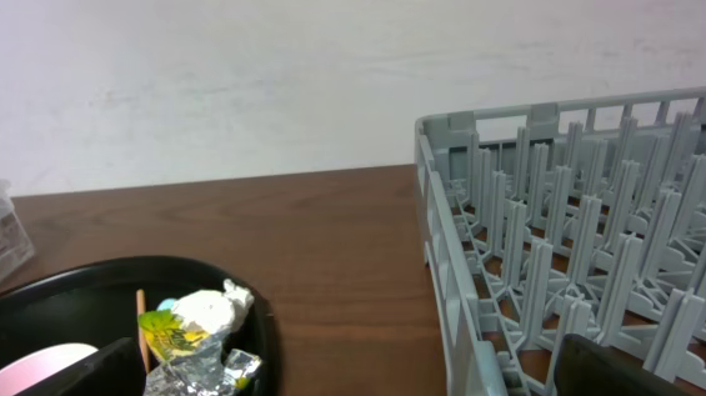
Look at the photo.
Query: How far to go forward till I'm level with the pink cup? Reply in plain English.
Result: It's 99 mm.
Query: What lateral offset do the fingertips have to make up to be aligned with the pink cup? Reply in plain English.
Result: Around 170 mm to the left.
